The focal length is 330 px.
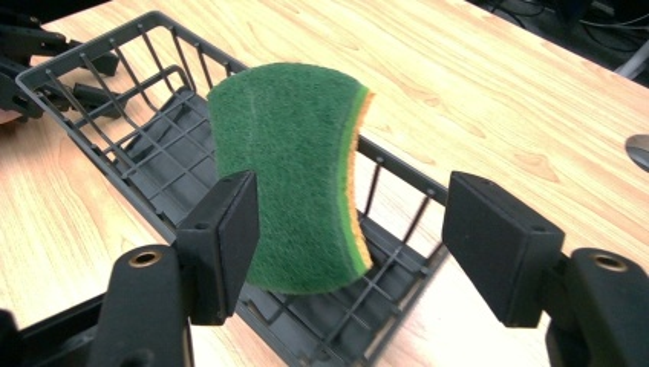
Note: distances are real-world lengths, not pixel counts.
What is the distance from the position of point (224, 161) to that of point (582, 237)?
0.843 feet

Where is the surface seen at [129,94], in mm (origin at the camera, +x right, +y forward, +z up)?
(-136, 232, 64)

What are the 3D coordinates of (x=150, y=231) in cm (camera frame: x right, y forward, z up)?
(-12.5, 24.0, -3.4)

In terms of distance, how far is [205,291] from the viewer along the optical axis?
7.2cm

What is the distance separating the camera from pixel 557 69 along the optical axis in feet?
1.133

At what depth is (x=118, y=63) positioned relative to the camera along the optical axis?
0.342 meters

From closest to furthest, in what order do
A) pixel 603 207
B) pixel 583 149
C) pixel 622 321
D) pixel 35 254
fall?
pixel 622 321 < pixel 35 254 < pixel 603 207 < pixel 583 149

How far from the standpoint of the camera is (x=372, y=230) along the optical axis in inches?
7.80

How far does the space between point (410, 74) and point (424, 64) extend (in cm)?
2.2

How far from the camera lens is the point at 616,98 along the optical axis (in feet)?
1.058

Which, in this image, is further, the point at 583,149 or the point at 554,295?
the point at 583,149

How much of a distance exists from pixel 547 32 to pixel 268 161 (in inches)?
70.40

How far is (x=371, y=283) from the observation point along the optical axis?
178 mm

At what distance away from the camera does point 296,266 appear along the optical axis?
14.3 cm

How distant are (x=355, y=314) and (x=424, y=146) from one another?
16.4 cm

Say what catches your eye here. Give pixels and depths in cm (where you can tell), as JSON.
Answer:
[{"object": "dark wire basket", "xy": [92, 69]}, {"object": "green sponge", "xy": [286, 184], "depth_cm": 14.1}]

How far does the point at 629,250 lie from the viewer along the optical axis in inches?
9.36

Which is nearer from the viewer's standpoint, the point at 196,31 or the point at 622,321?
the point at 622,321
